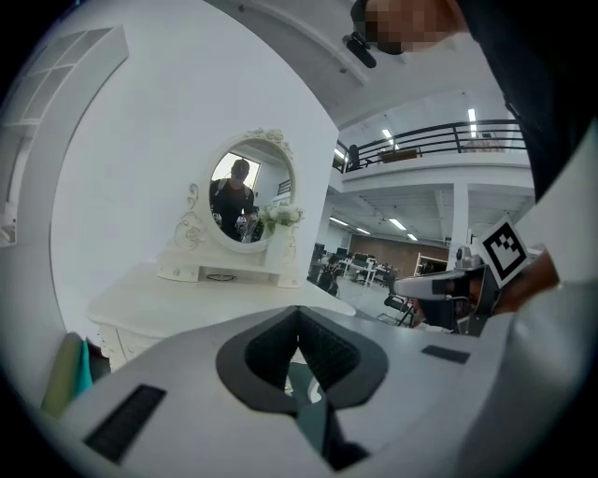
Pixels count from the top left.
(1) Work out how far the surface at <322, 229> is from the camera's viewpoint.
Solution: ~4.39 meters
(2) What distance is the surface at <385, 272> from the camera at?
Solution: ~5.31 meters
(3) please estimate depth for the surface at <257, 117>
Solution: ~0.61 meters
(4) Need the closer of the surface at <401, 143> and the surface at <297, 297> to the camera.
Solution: the surface at <297, 297>
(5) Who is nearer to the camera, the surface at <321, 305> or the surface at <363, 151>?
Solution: the surface at <321, 305>
